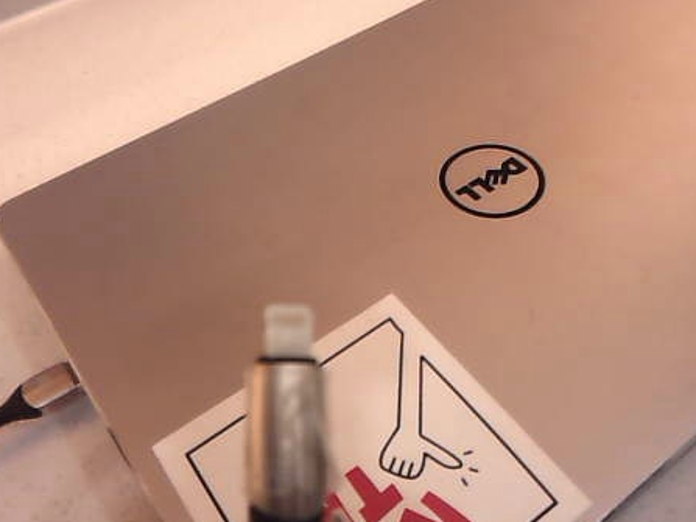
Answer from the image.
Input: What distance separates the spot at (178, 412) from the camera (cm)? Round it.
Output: about 22 centimetres
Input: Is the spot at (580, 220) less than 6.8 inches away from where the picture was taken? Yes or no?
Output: no
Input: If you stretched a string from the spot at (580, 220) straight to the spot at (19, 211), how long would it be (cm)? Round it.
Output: about 21 centimetres
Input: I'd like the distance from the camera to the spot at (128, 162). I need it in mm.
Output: about 290 millimetres
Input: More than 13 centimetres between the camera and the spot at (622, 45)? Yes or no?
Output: yes
